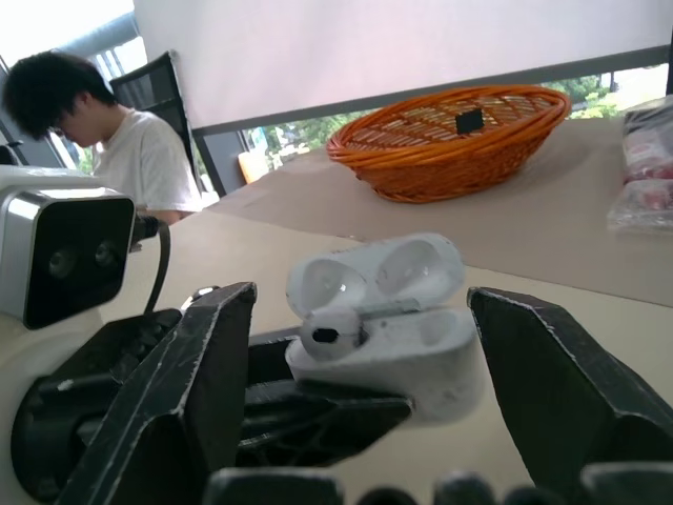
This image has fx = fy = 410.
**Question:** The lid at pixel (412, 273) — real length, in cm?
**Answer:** Roughly 4.9 cm.

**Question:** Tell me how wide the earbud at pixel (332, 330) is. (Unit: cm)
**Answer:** Probably around 1.7 cm.

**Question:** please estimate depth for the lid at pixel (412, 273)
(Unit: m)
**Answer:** I'd say 0.113 m.

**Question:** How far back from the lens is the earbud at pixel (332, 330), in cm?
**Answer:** About 10.5 cm from the camera.

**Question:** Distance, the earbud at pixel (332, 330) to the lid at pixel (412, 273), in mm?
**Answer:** Roughly 27 mm in a straight line.

